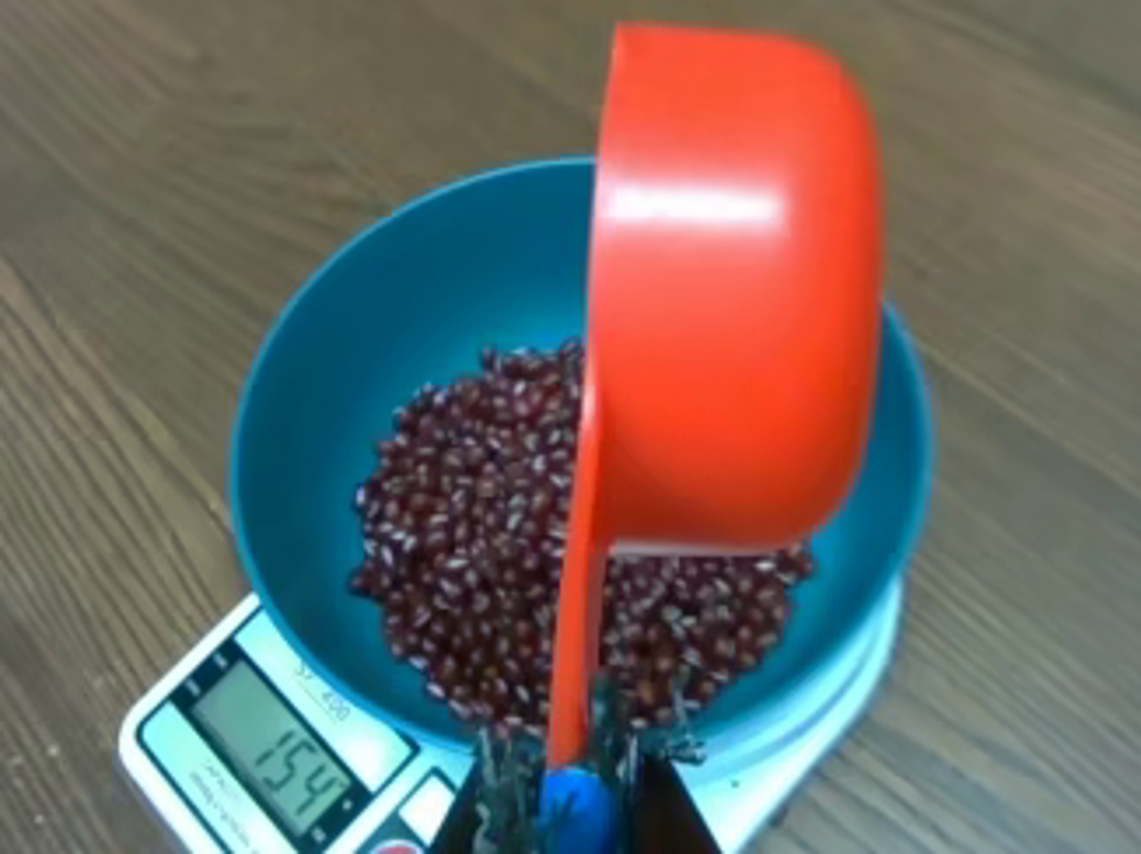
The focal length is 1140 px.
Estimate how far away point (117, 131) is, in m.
0.485
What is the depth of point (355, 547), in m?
0.314
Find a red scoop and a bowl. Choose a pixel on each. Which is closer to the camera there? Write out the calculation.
Red scoop: at (722, 295), depth ~ 10.9 cm
Bowl: at (285, 453), depth ~ 29.2 cm
Depths: 10.9 < 29.2
Closer to the camera: red scoop
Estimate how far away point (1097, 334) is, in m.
0.403
